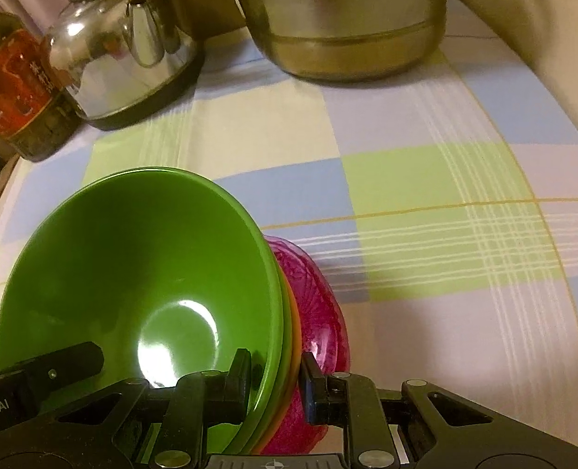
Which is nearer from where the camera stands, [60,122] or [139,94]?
[139,94]

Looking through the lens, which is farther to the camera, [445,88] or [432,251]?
[445,88]

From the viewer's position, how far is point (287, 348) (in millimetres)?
103

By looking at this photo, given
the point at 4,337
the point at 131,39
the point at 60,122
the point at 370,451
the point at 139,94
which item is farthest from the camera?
the point at 60,122

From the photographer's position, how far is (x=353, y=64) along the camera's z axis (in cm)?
34.7

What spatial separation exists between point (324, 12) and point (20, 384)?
37.3cm

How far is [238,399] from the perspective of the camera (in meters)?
0.085

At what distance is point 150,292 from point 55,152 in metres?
0.499

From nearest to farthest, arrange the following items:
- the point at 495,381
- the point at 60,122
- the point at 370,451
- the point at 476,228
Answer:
the point at 370,451 → the point at 495,381 → the point at 476,228 → the point at 60,122

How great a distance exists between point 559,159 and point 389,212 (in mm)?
210

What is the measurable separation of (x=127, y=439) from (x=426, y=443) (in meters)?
0.066

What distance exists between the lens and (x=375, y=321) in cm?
25.2

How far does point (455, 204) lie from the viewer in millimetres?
284

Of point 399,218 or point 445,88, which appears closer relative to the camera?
point 399,218

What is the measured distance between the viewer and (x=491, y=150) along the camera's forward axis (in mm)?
302

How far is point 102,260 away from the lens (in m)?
0.164

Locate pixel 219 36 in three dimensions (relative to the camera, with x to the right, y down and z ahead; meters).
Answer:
(-0.118, -0.355, 0.536)

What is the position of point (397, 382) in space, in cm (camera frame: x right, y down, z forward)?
(8.0, 10.5, 22.5)

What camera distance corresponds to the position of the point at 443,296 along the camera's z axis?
24.8 centimetres

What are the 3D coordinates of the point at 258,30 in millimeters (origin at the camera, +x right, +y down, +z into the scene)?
(-34, -250, 370)

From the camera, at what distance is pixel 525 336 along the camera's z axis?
0.214 m

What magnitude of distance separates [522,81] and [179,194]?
44.2cm

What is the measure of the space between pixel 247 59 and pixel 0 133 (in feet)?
1.418
